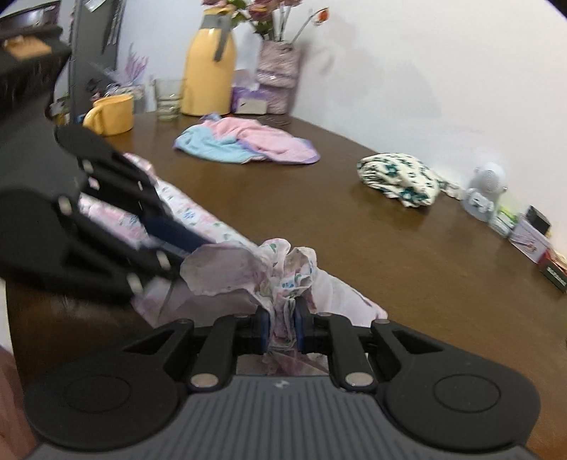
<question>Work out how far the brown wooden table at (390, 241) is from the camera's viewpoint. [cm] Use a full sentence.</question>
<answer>The scene depth at the brown wooden table at (390, 241) is 33.0 cm.</answer>
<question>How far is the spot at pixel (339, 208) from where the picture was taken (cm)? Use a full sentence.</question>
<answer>The spot at pixel (339, 208) sits 37.1 cm from the camera.</answer>
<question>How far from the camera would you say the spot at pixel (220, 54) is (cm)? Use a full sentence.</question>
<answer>The spot at pixel (220, 54) is at a depth of 52.6 cm.</answer>
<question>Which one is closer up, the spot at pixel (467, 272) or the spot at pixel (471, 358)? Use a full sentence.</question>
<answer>Of the spot at pixel (467, 272) and the spot at pixel (471, 358), the shallower in depth is the spot at pixel (471, 358).</answer>
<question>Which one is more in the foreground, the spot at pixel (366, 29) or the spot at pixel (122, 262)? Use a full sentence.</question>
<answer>For the spot at pixel (366, 29) versus the spot at pixel (122, 262), closer to the camera is the spot at pixel (122, 262).</answer>
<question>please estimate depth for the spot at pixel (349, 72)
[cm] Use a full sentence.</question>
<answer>Seen from the camera, the spot at pixel (349, 72) lies at a depth of 63.8 cm.</answer>
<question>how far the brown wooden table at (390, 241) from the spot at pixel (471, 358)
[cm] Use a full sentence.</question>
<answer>The distance from the brown wooden table at (390, 241) to the spot at pixel (471, 358) is 29.1 cm.</answer>
